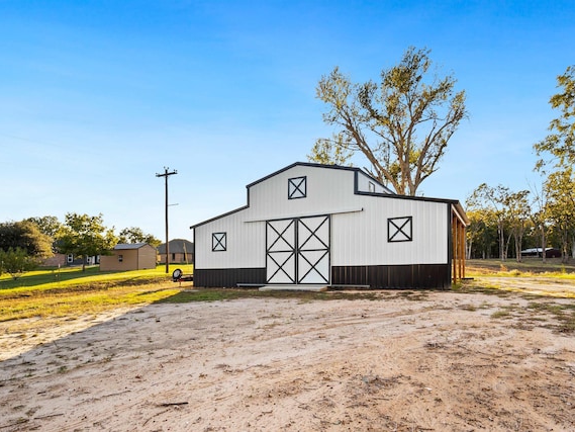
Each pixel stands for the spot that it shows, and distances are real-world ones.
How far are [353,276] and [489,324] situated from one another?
8280mm

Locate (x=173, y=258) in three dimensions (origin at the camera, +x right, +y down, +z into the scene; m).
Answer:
(-18.90, 7.04, 60.34)

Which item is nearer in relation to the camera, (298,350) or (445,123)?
(298,350)

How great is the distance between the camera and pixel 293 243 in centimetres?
1633

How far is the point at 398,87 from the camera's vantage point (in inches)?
934

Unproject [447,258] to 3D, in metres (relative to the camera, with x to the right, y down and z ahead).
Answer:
(5.71, 1.52, 13.01)

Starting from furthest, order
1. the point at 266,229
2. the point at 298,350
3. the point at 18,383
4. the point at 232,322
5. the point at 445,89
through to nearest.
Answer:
the point at 445,89 → the point at 266,229 → the point at 232,322 → the point at 298,350 → the point at 18,383

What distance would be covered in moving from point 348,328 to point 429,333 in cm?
139

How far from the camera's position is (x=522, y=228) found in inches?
1888

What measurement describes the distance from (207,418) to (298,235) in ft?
43.2

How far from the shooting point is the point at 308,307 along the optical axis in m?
9.68

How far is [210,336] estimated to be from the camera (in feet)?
20.4

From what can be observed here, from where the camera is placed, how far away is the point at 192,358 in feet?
16.0

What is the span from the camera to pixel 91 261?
195 feet

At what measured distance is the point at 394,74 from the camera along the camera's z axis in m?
23.5

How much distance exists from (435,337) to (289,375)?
277cm

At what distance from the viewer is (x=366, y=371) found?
4.13 meters

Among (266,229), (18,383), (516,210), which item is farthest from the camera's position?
(516,210)

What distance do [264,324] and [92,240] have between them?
31968mm

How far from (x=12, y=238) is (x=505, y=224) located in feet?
214

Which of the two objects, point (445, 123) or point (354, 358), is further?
point (445, 123)

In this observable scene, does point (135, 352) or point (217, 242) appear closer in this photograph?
point (135, 352)

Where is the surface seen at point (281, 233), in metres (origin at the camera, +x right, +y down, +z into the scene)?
(-0.27, 0.78, 16.58)
